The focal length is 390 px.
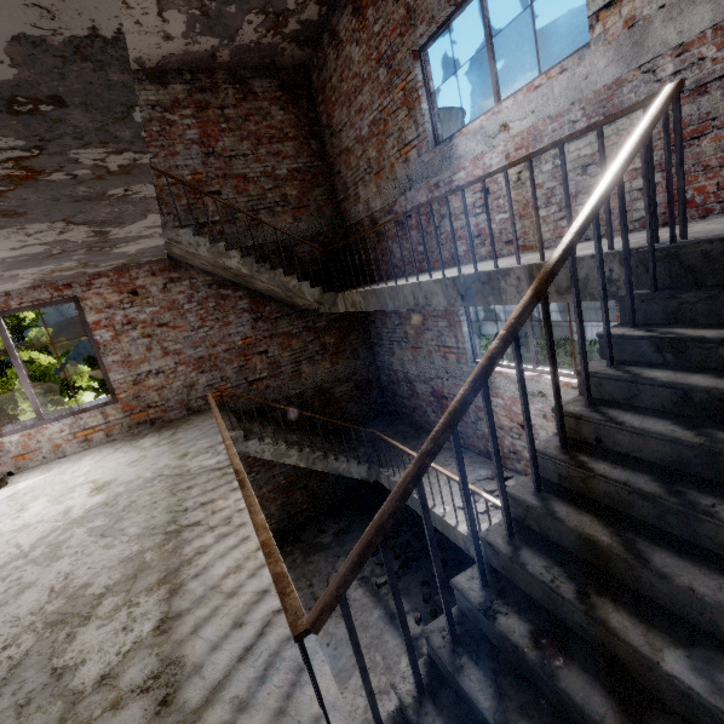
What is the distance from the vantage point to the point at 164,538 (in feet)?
12.7

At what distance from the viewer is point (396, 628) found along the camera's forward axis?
20.5 ft

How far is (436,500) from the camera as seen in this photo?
20.5 feet

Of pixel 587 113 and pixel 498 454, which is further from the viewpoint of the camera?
pixel 587 113

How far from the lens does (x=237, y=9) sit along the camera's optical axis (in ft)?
21.1

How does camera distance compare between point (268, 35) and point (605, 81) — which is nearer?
point (605, 81)

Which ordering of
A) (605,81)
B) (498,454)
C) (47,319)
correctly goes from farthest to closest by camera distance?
(47,319), (605,81), (498,454)

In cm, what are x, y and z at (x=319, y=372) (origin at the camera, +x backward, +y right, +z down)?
(-948, -105, 25)

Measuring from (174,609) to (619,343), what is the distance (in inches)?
135

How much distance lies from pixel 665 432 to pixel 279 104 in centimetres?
960

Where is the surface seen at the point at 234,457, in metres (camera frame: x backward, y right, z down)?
(-3.27, -1.08, 0.80)

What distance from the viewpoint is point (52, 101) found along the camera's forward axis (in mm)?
1920

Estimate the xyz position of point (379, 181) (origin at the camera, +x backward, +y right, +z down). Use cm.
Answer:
(-744, 34, -349)

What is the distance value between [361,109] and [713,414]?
7.69m

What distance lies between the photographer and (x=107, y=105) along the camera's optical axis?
207 centimetres

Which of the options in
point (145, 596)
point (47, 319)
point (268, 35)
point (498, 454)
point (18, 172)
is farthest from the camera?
point (47, 319)

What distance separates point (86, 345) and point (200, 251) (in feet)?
270

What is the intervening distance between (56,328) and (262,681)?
287 feet

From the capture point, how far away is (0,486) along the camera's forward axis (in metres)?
6.56

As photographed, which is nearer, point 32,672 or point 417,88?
point 32,672

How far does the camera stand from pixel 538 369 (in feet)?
18.1

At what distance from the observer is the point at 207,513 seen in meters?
4.11

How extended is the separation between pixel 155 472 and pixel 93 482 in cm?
107
